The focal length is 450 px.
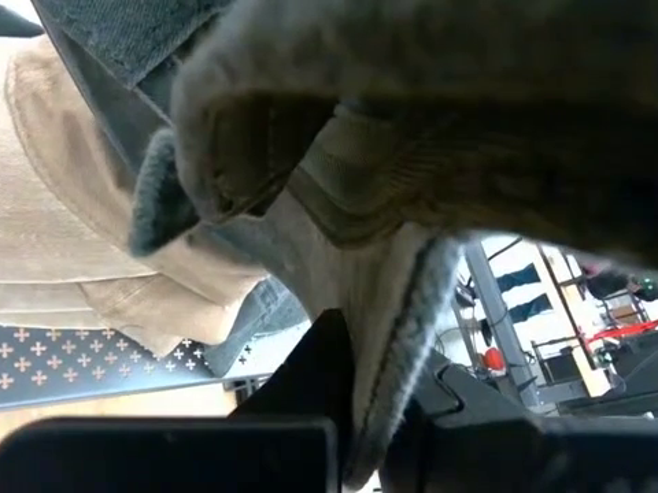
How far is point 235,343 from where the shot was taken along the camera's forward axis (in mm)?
311

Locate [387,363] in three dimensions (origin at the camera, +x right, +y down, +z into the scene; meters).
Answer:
(0.009, 0.017, 0.066)

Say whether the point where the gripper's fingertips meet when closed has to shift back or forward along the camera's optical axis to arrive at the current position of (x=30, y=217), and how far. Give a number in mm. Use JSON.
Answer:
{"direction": "forward", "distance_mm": 67}

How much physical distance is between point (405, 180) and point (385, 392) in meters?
0.032

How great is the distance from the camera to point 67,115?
0.164 meters

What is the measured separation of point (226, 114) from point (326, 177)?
2.2cm

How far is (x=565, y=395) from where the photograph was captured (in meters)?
2.271

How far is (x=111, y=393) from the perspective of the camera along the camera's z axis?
0.252 metres

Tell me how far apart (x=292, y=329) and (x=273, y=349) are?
0.030m

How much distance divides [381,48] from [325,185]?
33 millimetres

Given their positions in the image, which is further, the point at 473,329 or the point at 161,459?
the point at 473,329

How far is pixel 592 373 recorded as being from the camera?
2184mm

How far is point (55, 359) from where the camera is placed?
0.764 ft

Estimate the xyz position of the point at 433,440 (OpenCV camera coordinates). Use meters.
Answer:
(0.013, 0.025, 0.057)

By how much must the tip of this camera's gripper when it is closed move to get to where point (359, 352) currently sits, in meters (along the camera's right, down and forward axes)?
(0.001, -0.001, -0.033)

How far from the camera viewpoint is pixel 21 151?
0.561ft

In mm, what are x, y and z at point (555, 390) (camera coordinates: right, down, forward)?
(1150, 736, 2296)

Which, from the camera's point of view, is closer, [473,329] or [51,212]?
[51,212]

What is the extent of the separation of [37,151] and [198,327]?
111 mm

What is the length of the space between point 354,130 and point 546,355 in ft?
8.850

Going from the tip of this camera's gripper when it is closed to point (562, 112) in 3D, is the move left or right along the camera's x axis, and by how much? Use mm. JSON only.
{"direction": "right", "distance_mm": 21}

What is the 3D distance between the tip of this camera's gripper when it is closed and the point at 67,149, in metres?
0.135

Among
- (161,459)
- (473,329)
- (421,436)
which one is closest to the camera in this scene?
(161,459)

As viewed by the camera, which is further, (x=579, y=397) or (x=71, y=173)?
(x=579, y=397)

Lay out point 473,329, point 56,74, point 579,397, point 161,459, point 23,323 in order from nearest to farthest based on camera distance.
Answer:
point 161,459
point 56,74
point 23,323
point 579,397
point 473,329

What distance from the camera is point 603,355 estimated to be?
2.320 m

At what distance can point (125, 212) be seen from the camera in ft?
0.587
